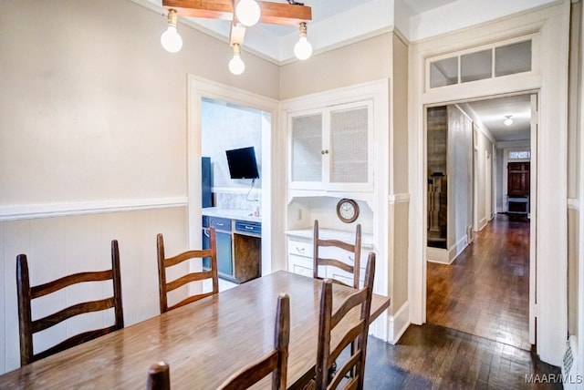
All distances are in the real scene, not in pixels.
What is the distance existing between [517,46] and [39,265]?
3591 mm

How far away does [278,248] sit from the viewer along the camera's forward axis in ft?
10.7

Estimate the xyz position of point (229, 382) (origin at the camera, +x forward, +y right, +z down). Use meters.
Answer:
(0.63, -0.13, 0.39)

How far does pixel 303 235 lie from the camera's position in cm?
306

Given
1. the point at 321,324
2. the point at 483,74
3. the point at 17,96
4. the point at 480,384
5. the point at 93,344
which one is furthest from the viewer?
the point at 483,74

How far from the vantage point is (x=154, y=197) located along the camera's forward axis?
7.06 feet

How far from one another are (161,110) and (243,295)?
4.69 feet

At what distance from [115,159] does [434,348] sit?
9.16 feet

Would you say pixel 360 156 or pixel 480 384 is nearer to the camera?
pixel 480 384

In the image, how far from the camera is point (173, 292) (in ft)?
7.50

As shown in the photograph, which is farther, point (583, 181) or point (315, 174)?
point (315, 174)

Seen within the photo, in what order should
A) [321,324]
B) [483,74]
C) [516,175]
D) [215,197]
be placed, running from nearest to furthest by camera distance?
[321,324], [483,74], [215,197], [516,175]

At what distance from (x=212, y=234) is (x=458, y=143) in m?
4.97

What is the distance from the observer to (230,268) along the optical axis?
3.91m

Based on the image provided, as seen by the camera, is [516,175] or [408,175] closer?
[408,175]

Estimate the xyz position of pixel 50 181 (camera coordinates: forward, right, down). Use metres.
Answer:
(1.69, -1.35, -0.07)

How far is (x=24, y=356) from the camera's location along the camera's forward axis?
1137 millimetres

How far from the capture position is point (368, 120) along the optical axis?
8.68 feet

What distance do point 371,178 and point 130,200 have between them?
1881 millimetres

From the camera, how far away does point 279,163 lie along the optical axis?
3.23 metres

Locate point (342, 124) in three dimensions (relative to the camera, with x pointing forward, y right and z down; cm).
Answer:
(281, 47, -66)

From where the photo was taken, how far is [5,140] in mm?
1527

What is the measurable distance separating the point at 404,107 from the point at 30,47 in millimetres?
2657
